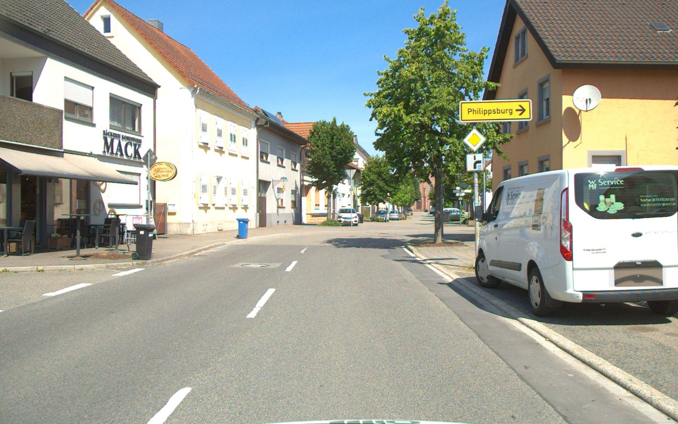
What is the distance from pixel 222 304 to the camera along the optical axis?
9206mm

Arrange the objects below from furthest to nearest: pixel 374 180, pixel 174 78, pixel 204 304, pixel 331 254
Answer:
pixel 374 180 → pixel 174 78 → pixel 331 254 → pixel 204 304

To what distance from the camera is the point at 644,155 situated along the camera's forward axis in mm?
19751

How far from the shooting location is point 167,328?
729 cm

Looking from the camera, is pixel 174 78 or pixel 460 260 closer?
pixel 460 260

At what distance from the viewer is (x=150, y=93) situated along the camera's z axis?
80.6ft

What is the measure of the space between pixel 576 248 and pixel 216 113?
27.6 meters

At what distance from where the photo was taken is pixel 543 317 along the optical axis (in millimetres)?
7855

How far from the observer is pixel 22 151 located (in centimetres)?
1677

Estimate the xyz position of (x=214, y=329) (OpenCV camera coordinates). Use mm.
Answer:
(-1643, 1452, 7216)

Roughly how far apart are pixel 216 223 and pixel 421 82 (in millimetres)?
16250

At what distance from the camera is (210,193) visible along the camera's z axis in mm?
31320

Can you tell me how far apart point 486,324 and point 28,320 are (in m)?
6.20

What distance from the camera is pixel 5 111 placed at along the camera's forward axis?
51.7 ft

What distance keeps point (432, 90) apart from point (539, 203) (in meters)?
12.9

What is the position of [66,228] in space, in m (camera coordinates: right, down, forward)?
(-9.52, 0.64, 19.56)

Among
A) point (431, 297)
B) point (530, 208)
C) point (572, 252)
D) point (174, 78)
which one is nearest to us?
point (572, 252)

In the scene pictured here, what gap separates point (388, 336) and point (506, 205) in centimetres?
378

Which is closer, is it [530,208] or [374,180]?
[530,208]

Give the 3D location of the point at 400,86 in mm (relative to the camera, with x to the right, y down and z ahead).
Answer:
(2237, -4682, 22878)

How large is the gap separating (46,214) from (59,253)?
5.23 feet

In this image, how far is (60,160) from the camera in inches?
710
